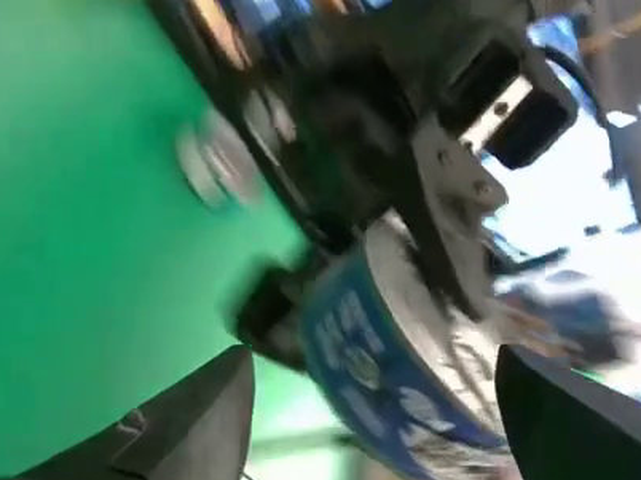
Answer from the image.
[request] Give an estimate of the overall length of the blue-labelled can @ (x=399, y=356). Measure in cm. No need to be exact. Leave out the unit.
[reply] 7
